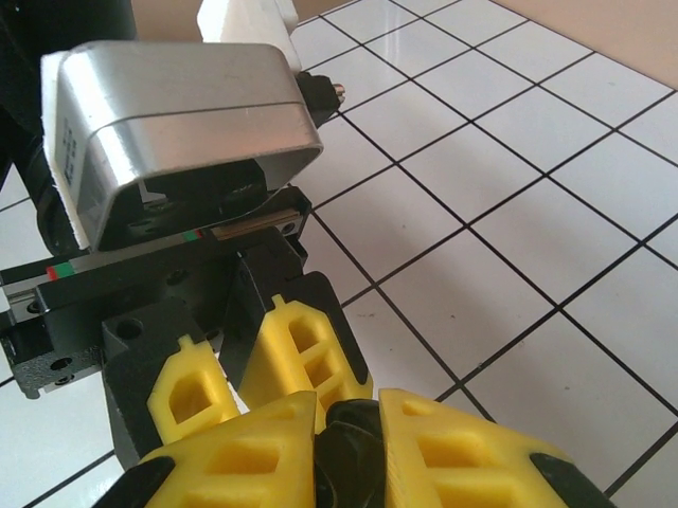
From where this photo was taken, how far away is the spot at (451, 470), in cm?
About 5.9 cm.
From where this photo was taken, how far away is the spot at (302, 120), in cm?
About 7.8 cm.
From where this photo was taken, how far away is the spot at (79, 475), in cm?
About 28.2 cm.
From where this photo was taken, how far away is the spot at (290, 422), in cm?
About 7.5 cm.
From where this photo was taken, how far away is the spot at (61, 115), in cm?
About 6.7 cm.
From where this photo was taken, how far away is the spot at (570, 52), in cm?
About 49.5 cm.
